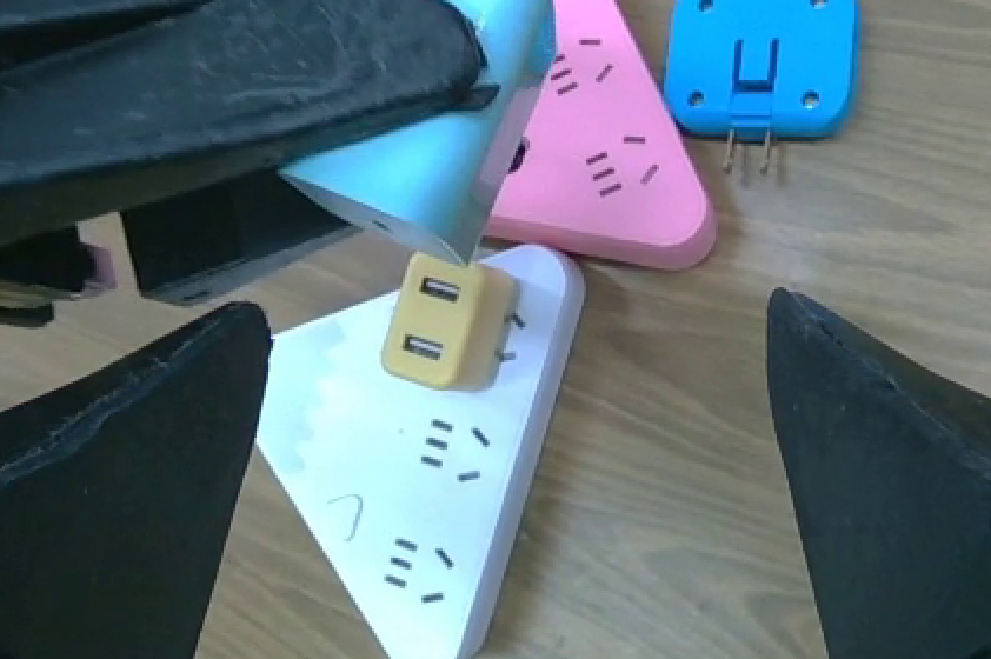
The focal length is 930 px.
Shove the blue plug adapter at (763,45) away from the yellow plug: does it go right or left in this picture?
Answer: right
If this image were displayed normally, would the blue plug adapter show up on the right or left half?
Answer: right
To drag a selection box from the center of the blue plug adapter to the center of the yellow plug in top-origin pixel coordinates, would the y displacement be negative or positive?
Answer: positive
